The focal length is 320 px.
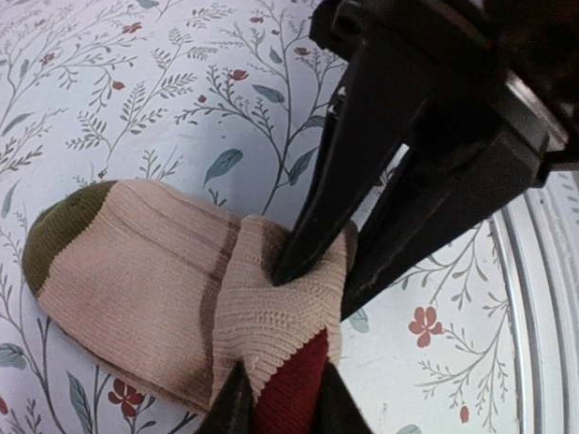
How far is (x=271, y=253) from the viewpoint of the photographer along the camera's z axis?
0.331 feet

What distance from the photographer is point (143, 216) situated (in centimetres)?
11.9

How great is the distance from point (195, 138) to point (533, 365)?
224mm

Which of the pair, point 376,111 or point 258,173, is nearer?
point 376,111

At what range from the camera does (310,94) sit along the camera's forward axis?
0.626 ft

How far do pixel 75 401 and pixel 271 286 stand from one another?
9.8 centimetres

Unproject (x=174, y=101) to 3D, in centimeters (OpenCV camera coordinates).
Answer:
(-6.8, -6.9, 17.3)

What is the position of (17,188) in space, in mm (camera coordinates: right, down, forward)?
(-150, -16, 131)

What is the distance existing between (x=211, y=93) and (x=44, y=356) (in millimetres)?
167

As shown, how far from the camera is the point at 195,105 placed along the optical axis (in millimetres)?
173

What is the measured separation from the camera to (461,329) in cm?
13.3

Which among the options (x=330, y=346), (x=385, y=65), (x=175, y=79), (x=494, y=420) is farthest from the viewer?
(x=175, y=79)

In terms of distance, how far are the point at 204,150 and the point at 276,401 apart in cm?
12.7

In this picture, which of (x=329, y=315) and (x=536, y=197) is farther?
(x=536, y=197)

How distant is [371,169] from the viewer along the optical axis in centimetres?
7.8

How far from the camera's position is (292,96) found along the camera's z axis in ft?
0.613

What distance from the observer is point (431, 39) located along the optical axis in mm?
65

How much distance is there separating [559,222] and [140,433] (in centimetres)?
28.0

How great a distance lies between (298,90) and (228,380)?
6.67 inches

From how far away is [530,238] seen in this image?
0.165 m

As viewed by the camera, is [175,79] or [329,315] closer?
[329,315]

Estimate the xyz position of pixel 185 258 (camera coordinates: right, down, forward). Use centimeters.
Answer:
(-4.0, 1.6, 11.7)

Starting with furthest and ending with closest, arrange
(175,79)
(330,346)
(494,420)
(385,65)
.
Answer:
(175,79) → (494,420) → (330,346) → (385,65)
